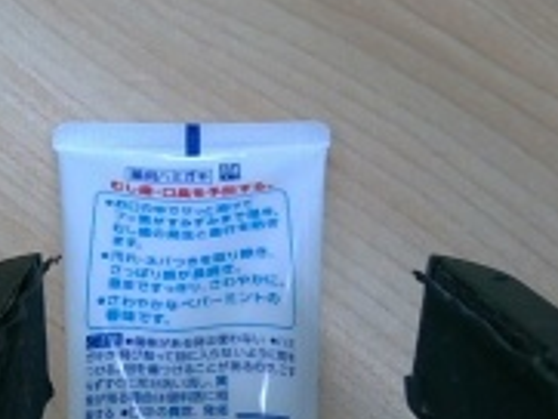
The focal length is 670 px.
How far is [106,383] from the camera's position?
0.12 metres

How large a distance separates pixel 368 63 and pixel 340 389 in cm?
7.8

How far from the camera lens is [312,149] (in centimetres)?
15.3

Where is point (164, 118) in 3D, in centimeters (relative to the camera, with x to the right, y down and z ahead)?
(-2.7, -2.1, 15.9)

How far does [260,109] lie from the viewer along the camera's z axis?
163mm

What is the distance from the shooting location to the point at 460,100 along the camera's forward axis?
0.559 ft

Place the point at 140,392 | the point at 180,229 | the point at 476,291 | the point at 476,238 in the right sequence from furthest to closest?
1. the point at 476,238
2. the point at 180,229
3. the point at 140,392
4. the point at 476,291

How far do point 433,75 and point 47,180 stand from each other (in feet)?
0.31

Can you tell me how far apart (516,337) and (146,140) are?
94mm

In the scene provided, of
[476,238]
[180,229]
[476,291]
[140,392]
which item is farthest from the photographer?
[476,238]

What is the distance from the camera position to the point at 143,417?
0.389 ft

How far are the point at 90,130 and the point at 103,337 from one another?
0.05 meters

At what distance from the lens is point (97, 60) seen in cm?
16.1

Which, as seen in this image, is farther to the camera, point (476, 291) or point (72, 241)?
point (72, 241)

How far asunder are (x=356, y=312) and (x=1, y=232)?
0.269 feet

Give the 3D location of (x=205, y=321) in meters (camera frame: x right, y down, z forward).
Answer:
(-0.014, 0.022, 0.128)

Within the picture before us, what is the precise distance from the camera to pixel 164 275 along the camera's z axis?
0.13 metres

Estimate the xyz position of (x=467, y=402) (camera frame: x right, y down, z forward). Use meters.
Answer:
(0.024, 0.025, 0.089)

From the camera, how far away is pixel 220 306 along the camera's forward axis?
129 mm

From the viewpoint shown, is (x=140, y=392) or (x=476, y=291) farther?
(x=140, y=392)

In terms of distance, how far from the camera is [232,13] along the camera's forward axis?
16.9 centimetres

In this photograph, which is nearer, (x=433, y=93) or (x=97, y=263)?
(x=97, y=263)

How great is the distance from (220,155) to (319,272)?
3.4 centimetres
